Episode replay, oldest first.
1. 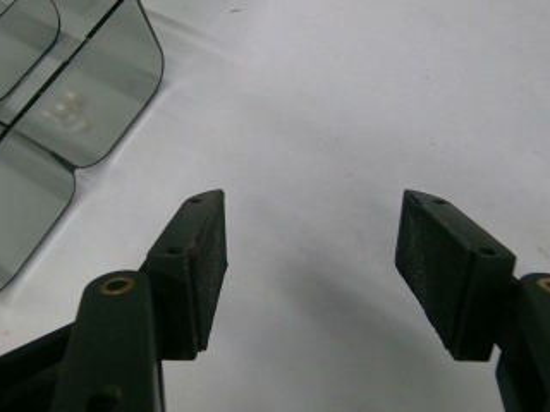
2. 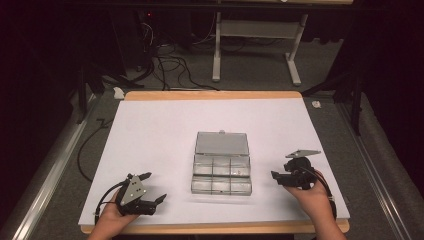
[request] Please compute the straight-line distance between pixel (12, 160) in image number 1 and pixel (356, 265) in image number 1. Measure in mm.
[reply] About 146 mm
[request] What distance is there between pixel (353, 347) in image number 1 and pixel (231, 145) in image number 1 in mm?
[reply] About 90 mm
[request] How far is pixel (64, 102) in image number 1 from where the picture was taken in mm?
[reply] About 164 mm
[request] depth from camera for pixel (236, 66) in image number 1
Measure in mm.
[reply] About 166 mm
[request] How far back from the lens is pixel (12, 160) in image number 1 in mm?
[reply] About 157 mm
